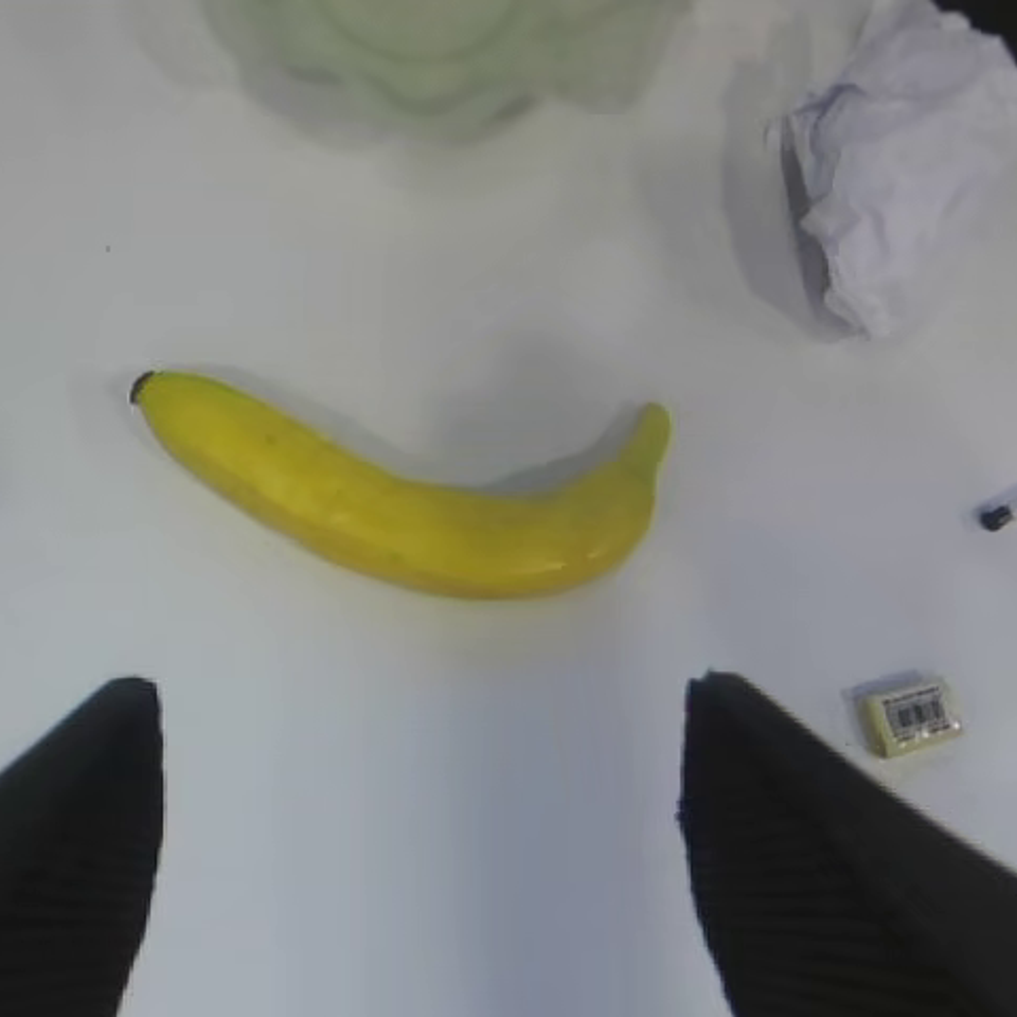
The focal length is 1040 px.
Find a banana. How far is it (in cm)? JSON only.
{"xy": [450, 541], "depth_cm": 34.8}
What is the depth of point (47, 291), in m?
0.391
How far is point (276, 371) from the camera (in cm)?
39.4
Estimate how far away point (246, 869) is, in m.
0.350
